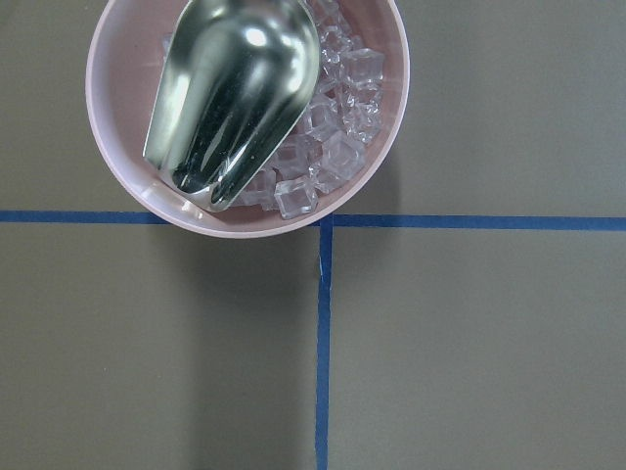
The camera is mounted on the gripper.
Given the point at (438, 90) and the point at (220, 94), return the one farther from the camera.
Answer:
The point at (438, 90)
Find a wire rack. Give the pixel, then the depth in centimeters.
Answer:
Not visible
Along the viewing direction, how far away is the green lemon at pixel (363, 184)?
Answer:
Not visible
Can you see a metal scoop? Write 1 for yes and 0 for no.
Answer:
1
